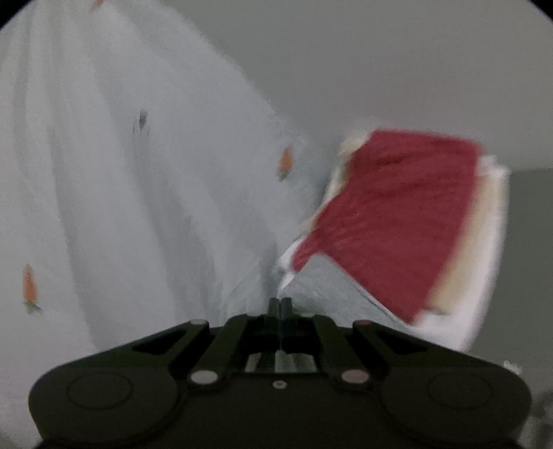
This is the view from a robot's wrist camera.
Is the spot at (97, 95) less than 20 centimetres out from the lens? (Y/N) N
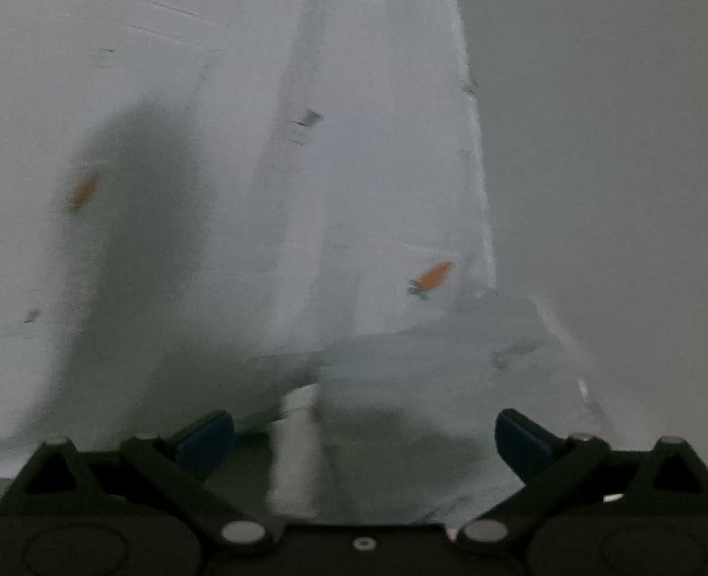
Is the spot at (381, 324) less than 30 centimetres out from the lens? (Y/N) N
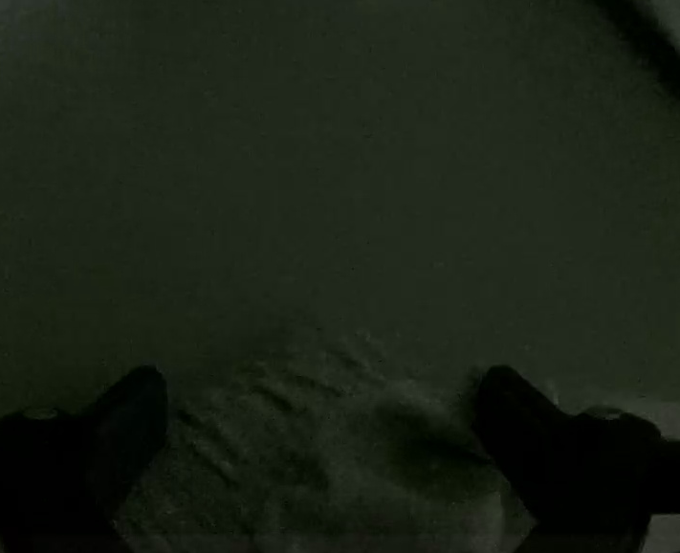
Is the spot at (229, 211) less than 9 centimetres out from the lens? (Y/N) N
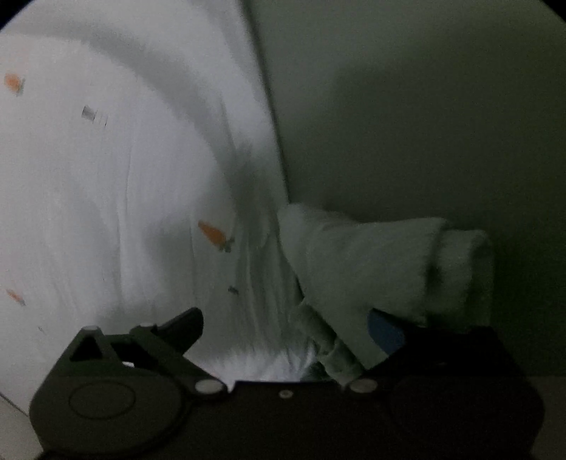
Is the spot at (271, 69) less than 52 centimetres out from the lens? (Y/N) Y
